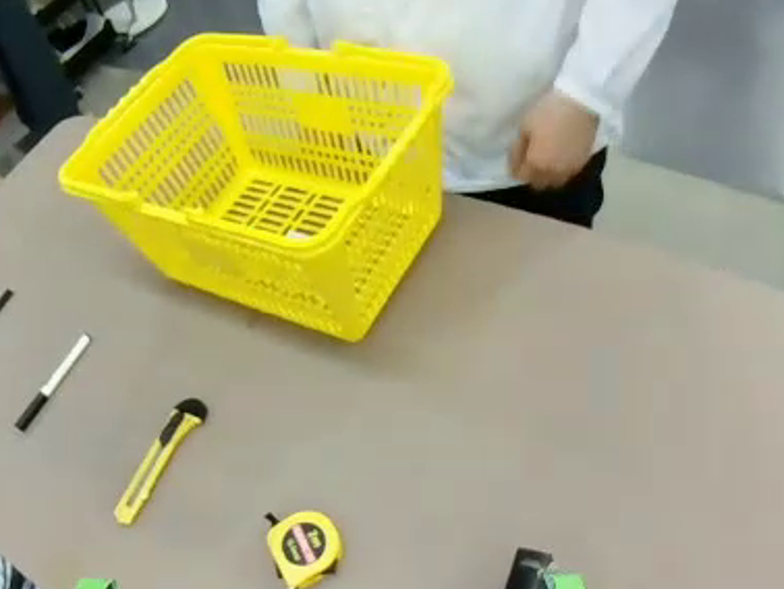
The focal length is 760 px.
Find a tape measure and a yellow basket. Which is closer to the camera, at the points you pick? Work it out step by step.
Tape measure: pixel (305, 544), depth ≈ 62.5 cm
Yellow basket: pixel (268, 169), depth ≈ 92.1 cm
Depths: 62.5 < 92.1
Closer to the camera: tape measure
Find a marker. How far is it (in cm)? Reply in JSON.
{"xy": [84, 341], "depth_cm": 86.2}
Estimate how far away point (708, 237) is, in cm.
181.3
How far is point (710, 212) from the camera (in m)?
1.854
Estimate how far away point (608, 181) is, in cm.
200.0
